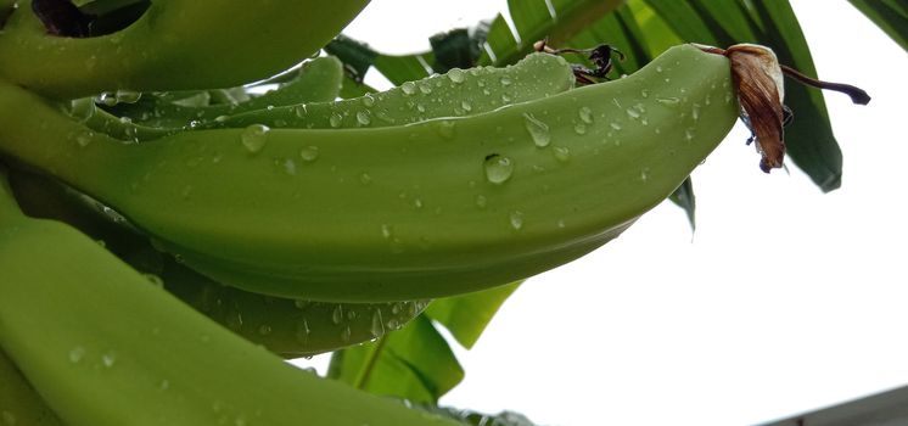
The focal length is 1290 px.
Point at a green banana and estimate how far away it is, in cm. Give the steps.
Position in the image: (217, 297)
Edges: (12, 191), (374, 337)
Size in the image = √((374 - 12)² + (337 - 191)²) = 390 px
Actual size ≈ 10.1 cm
Depth = focal length × actual size / size in the image = 1290 × 10.1 / 390 = 33.4 cm
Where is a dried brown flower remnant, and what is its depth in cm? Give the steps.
Position in the image: (769, 96)
Edges: (730, 48), (784, 157)
Size in the image = √((784 - 730)² + (157 - 48)²) = 122 px
Actual size ≈ 3.1 cm
Depth = focal length × actual size / size in the image = 1290 × 3.1 / 122 = 32.8 cm
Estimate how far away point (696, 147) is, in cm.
31.5
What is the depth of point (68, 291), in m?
0.264
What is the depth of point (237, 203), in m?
0.282
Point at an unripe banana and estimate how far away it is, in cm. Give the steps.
Position in the image: (347, 112)
Edges: (73, 116), (570, 83)
Size in the image = √((570 - 73)² + (116 - 83)²) = 498 px
Actual size ≈ 13.3 cm
Depth = focal length × actual size / size in the image = 1290 × 13.3 / 498 = 34.5 cm
